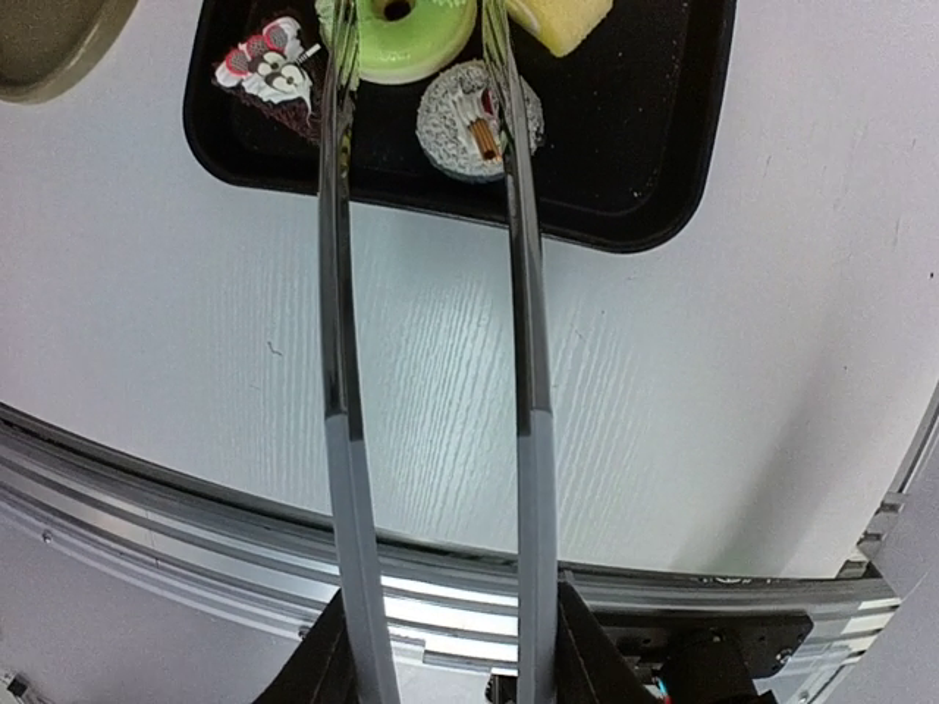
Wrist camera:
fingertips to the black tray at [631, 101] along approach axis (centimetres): 17
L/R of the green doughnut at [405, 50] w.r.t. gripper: left
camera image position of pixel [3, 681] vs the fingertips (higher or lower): lower
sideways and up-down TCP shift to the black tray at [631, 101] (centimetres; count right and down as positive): (8, -10)
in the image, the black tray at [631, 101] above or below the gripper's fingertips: above
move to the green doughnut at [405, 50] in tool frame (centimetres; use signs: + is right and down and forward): (-2, -12, 15)
